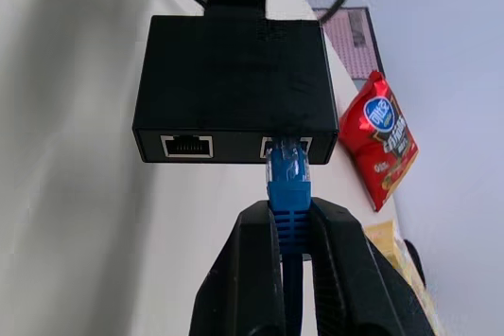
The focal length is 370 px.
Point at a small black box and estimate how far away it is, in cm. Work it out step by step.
Pixel: (235, 89)
Edge pixels: (139, 88), (332, 90)
Apparent size = √((332 - 139)² + (90 - 88)²) = 193 px
Actual size ≈ 6.1 cm
Distance = focal length × actual size / apparent size = 370 × 6.1 / 193 = 11.7 cm
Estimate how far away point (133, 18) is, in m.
0.24
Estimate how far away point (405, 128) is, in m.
0.53
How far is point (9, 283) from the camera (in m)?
0.13
